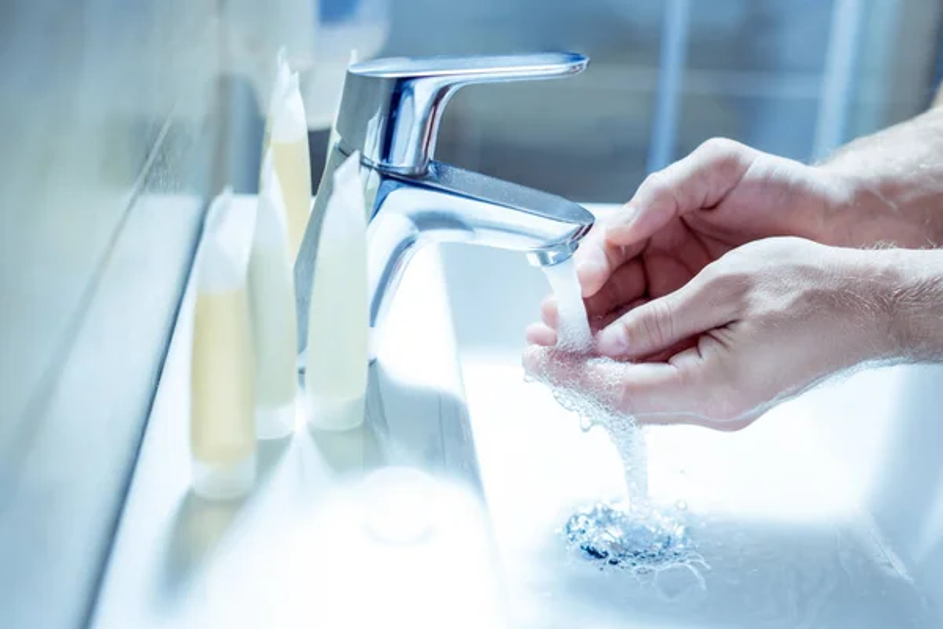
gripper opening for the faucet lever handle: 4.2cm
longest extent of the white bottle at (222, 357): 10.7cm
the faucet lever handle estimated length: 9.9cm
